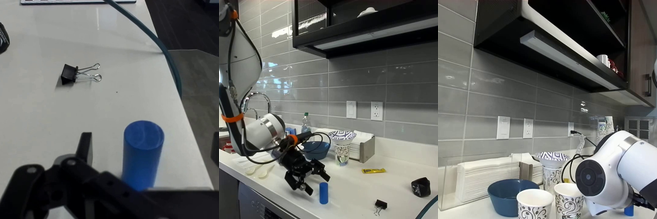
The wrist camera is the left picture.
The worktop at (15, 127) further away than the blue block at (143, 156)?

yes

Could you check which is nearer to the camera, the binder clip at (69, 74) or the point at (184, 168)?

the point at (184, 168)

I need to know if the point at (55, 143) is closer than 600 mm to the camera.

yes

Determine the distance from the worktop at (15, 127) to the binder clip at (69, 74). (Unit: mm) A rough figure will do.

107 mm

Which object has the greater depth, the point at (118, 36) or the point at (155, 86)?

the point at (118, 36)

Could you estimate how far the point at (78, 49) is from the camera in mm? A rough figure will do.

408 mm

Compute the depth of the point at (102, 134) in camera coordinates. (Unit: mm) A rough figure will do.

246 mm

